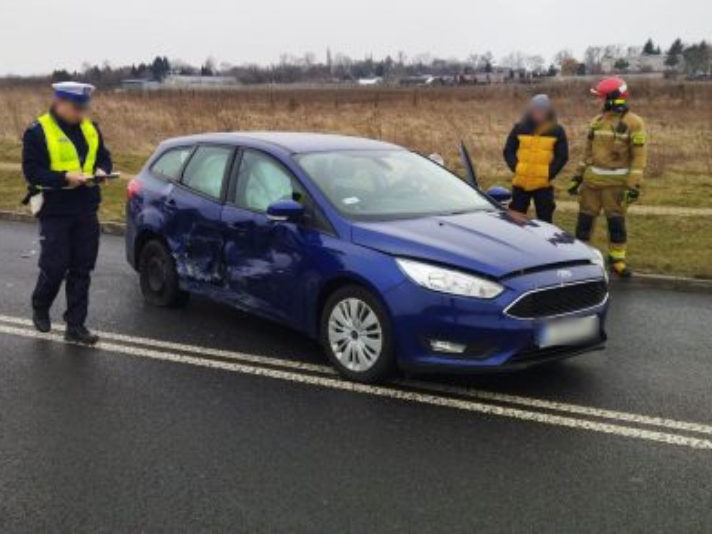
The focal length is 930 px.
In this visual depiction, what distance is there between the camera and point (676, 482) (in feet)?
14.2

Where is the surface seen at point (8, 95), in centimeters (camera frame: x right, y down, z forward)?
(-1598, -788, 4229)

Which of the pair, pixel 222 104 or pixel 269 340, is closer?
pixel 269 340

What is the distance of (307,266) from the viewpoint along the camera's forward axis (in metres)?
5.91

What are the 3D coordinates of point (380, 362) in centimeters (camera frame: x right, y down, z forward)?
(15, 57, 554)

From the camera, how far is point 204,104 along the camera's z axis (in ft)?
115

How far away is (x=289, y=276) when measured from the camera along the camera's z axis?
6.07 meters

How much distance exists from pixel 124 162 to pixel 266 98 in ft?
75.6

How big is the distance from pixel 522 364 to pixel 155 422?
208 cm

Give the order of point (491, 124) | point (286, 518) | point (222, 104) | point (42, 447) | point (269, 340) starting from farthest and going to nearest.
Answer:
point (222, 104) → point (491, 124) → point (269, 340) → point (42, 447) → point (286, 518)

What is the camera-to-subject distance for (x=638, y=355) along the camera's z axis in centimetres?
651

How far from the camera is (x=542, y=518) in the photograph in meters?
3.90

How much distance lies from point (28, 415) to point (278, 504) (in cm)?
190

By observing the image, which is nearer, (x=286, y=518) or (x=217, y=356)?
(x=286, y=518)

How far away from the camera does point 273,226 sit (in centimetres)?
627

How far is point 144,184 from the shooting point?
782 centimetres

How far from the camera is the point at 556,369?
611 cm

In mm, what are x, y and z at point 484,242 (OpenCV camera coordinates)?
(768, -147, 5587)

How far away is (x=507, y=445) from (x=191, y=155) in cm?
389

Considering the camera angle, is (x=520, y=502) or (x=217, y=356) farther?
(x=217, y=356)

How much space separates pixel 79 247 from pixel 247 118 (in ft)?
80.0

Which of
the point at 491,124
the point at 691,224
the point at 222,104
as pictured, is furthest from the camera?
the point at 222,104

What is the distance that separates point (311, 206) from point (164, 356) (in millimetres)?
1451
